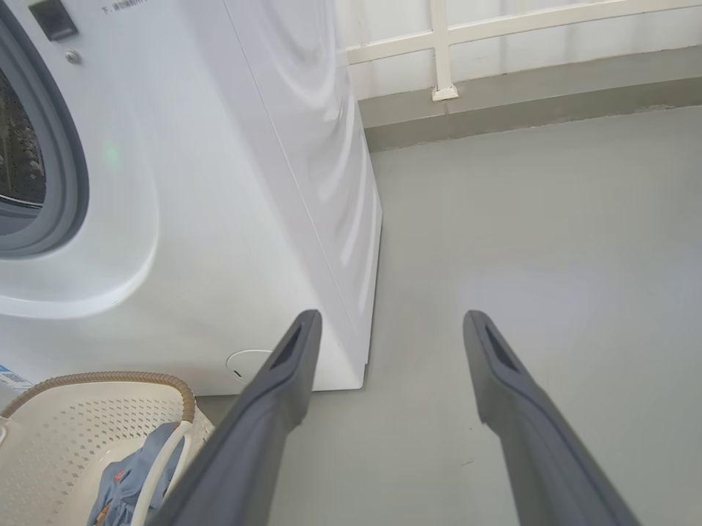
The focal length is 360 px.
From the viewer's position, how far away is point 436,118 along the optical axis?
877 mm

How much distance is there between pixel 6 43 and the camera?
0.771 ft

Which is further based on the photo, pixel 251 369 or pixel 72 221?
pixel 251 369

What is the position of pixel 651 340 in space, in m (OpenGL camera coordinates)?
(0.372, -0.097, -0.408)

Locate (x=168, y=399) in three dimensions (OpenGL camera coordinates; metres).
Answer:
(-0.215, -0.161, -0.438)

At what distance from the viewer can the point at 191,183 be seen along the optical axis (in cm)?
27.1

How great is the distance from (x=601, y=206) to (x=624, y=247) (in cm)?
10.9

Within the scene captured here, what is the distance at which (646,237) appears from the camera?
52.3cm

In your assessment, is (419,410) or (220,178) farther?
(419,410)

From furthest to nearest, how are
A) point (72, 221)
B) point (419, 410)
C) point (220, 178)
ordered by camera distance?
1. point (419, 410)
2. point (72, 221)
3. point (220, 178)

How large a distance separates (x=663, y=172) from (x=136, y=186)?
2.732 ft

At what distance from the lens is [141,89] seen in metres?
0.227

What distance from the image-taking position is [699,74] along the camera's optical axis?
0.719m

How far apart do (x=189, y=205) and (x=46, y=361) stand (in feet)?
1.326

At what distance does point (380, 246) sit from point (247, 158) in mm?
454

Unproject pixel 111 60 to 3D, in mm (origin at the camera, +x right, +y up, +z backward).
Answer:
(-143, 121, -218)

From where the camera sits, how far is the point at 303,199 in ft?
1.063

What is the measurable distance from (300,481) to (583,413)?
0.335 m

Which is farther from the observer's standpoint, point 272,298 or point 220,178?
point 272,298

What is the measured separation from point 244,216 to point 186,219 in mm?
50

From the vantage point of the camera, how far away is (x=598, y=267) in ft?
1.674

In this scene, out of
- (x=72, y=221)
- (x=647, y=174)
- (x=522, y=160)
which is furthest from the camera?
(x=522, y=160)

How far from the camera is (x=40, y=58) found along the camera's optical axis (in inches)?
9.54
